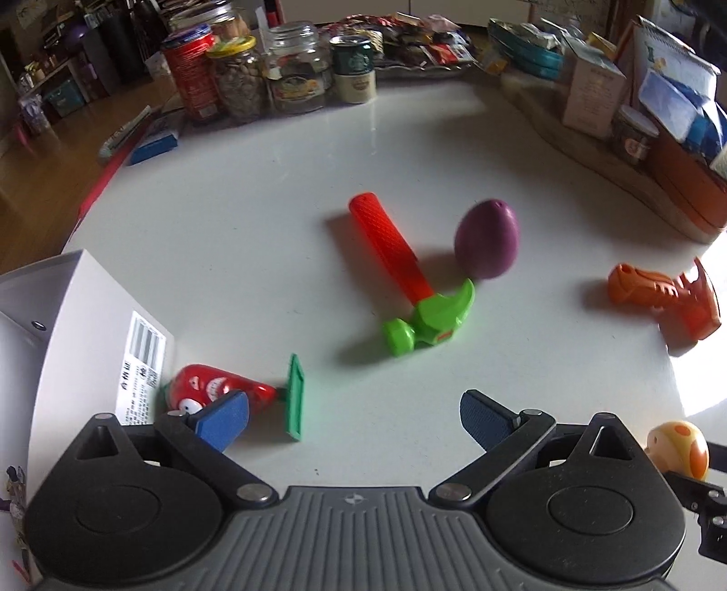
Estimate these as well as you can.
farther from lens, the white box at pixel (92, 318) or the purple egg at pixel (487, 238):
the purple egg
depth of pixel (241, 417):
12.7 centimetres
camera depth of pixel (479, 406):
11.7 centimetres
